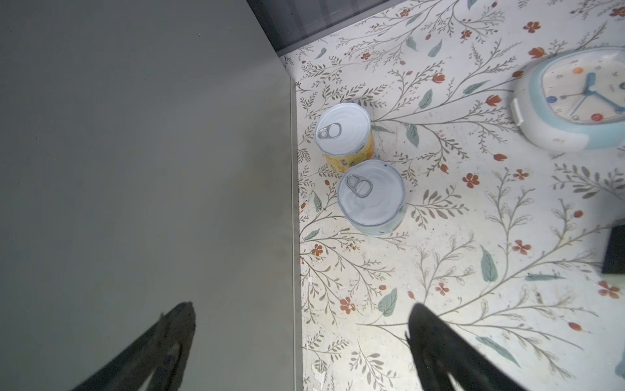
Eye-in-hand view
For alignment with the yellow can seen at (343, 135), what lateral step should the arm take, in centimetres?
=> Right 5.9 centimetres.
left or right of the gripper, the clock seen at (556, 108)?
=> Right.
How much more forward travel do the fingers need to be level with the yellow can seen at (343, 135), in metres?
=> Approximately 0.224 metres.
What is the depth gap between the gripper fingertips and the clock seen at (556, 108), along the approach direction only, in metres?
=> Approximately 0.174 metres.
